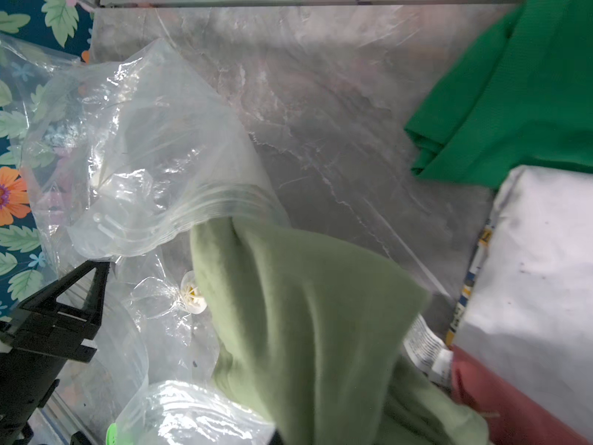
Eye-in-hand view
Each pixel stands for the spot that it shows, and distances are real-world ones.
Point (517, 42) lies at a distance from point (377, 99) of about 0.11 m.
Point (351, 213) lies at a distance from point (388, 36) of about 0.17 m.
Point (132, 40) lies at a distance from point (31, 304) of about 0.39 m.
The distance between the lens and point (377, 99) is 0.24 m.
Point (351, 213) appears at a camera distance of 0.25 m.
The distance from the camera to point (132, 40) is 0.42 m.
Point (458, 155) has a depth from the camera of 0.19 m.
